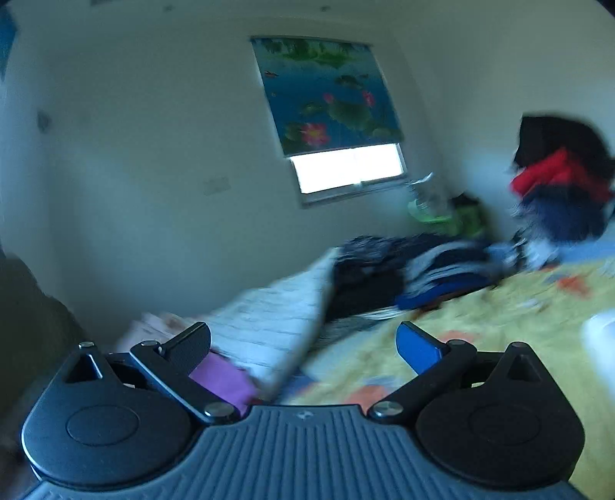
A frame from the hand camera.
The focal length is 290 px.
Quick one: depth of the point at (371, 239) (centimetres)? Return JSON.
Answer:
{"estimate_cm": 109.6}
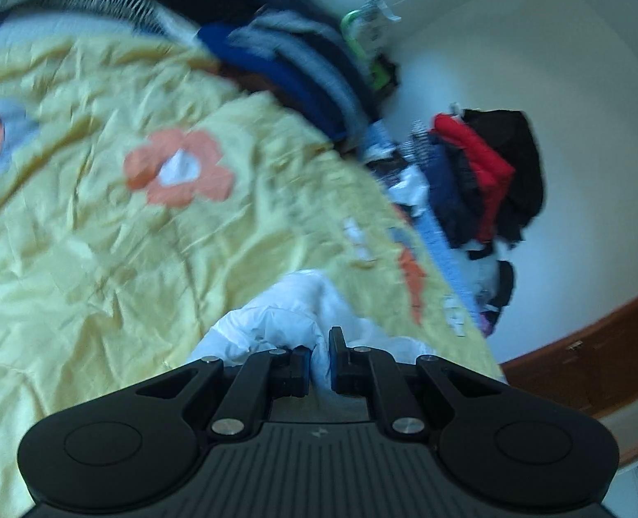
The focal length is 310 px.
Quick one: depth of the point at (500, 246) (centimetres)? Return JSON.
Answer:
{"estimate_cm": 155.4}
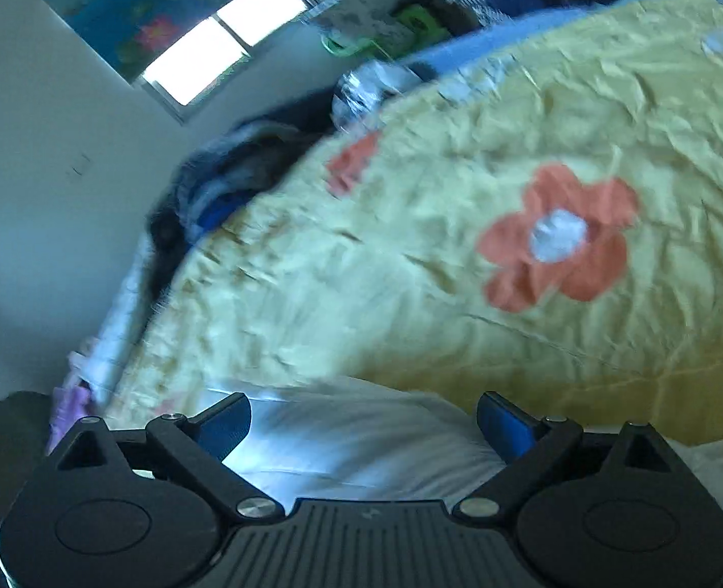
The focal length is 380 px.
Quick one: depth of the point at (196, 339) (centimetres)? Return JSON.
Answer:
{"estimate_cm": 43.2}
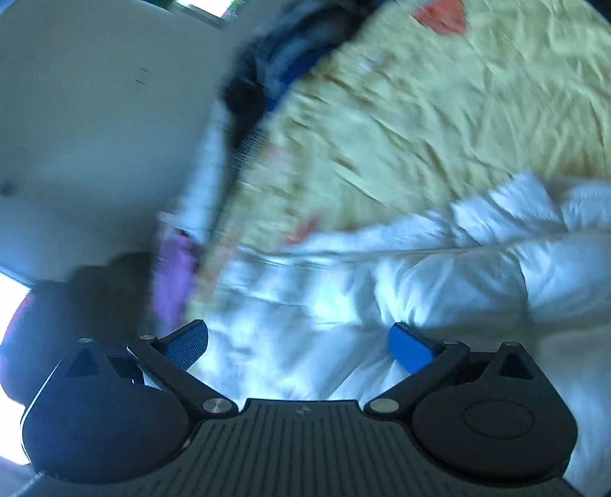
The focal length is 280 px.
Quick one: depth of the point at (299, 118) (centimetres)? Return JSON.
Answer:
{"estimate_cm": 46.2}
